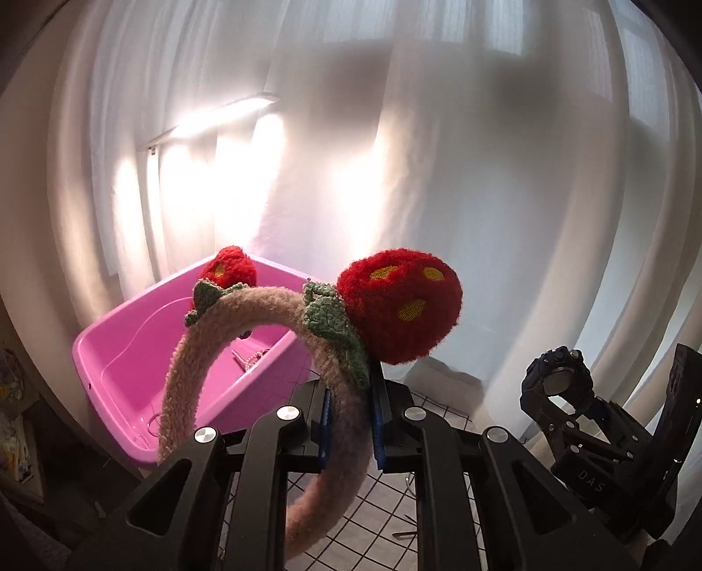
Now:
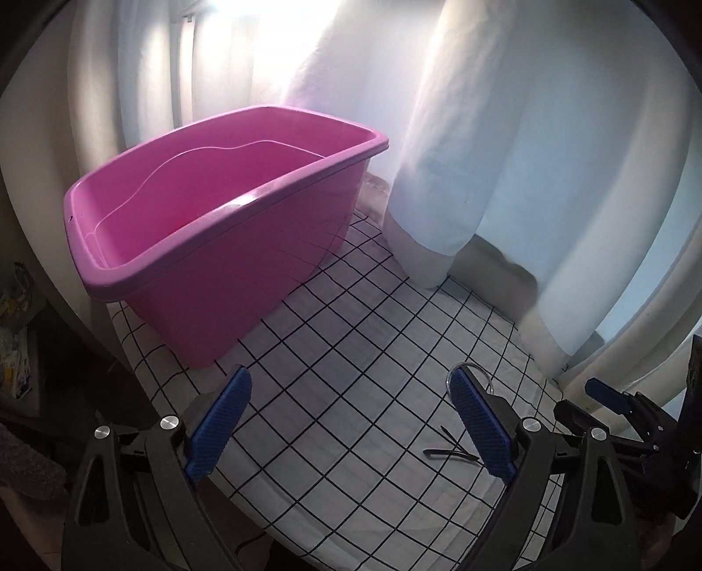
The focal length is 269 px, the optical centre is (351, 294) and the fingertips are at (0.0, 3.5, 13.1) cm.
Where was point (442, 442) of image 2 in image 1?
[407, 526]
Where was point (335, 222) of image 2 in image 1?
[296, 373]
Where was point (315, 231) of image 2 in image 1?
[282, 384]
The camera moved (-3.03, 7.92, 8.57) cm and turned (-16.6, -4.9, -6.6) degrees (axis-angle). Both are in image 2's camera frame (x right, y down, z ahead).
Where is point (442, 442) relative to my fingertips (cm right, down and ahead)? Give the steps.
Same point in image 1: (407, 526)
Lens distortion: too large to triangulate
Estimated depth ≈ 25.9 cm
Right of the camera ≈ 10.3 cm
Down from the camera ≈ 16.7 cm
From the fingertips = (right, down, depth) - fingertips = (10.3, 16.7, 25.9) - (0.0, 3.5, 13.1) = (10.3, 13.2, 12.8) cm
Between the fingers? no
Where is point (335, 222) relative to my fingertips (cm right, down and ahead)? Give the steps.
Same point in image 1: (296, 373)
Lens distortion: too large to triangulate
Estimated depth ≈ 34.3 cm
Right of the camera ≈ -2.1 cm
Down from the camera ≈ -9.4 cm
From the fingertips = (right, down, depth) - fingertips = (-2.1, -9.4, 34.3) - (0.0, 3.5, 13.1) = (-2.1, -12.9, 21.2) cm
Between the fingers? no
